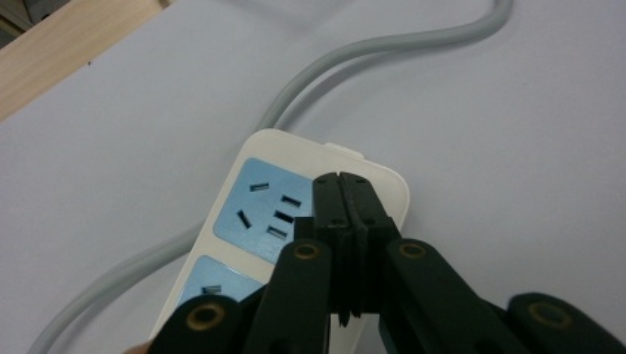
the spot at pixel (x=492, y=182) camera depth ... 5 inches
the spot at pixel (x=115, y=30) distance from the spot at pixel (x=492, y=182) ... 11 inches
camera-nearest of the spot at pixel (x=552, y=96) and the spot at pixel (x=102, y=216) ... the spot at pixel (x=552, y=96)
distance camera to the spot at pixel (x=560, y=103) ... 6 inches
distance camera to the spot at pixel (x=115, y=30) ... 10 inches
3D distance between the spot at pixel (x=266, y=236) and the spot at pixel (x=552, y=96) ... 6 inches
